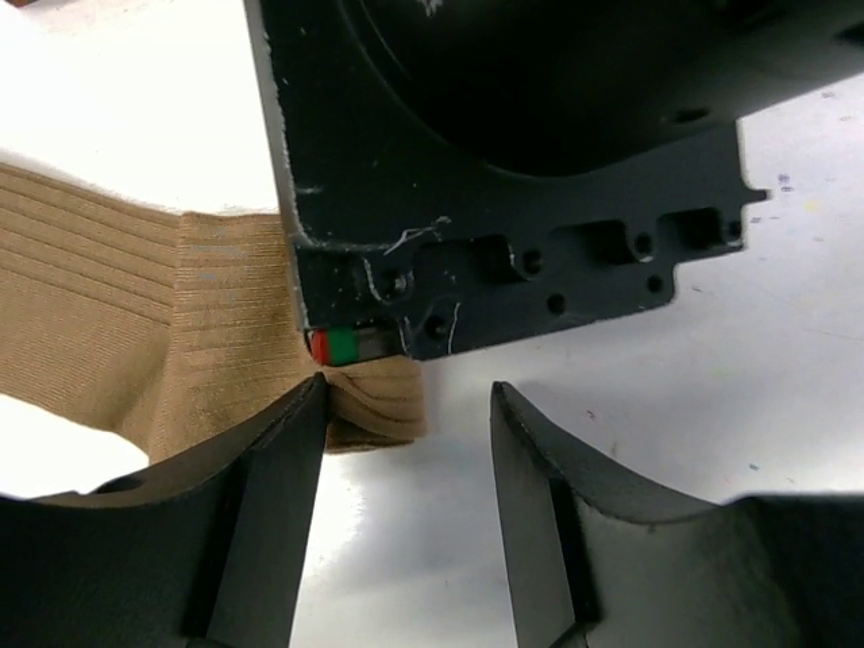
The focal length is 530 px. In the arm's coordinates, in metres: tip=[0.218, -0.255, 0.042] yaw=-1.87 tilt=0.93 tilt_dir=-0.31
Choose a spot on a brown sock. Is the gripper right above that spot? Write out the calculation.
Brown sock: pixel (149, 331)
Spot straight below the gripper: (411, 385)
Error right in the picture ≈ -0.094 m
Error up in the picture ≈ 0.018 m
Picture right, in the arm's axes = (cos(yaw), sin(yaw)) = (cos(-1.87), sin(-1.87)) = (-0.295, -0.956)
Picture up, in the arm's axes = (-sin(yaw), cos(yaw)) = (0.956, -0.295)
Move = error right × picture right + error up × picture up = -0.094 × (-0.295, -0.956) + 0.018 × (0.956, -0.295) = (0.045, 0.085) m
Target = tip + move = (0.218, -0.255) + (0.045, 0.085) = (0.263, -0.170) m
Distance to move = √(0.045² + 0.085²) = 0.096 m
Lined up (within 0.02 m)? 0.096 ≥ 0.02, so no
